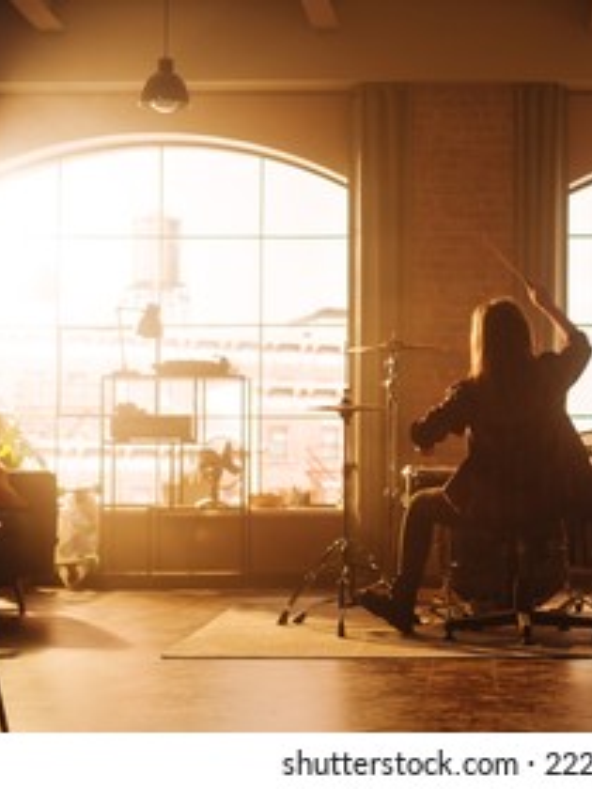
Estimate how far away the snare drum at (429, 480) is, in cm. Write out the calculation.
Edge pixels: (400, 493), (455, 468)
Real size: about 25.7 cm
Size in the image = sqrt((455 - 400)^2 + (493 - 468)^2) = 60 px
Focal length: about 1390 px
Depth = focal length * real size / size in the image = 1390 * 25.7 / 60 = 595.4 cm
